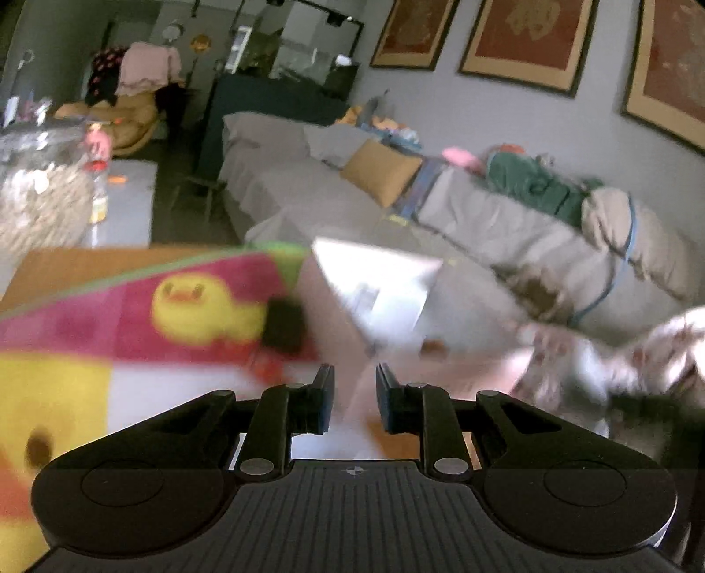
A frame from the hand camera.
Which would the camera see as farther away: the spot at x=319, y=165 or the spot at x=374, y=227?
the spot at x=319, y=165

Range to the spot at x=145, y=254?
36.1 cm

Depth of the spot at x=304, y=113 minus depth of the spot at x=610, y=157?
117.7 cm

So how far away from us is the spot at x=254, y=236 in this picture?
104.1 cm

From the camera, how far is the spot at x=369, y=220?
106.8 cm

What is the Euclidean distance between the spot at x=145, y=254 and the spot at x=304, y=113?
202.9 cm

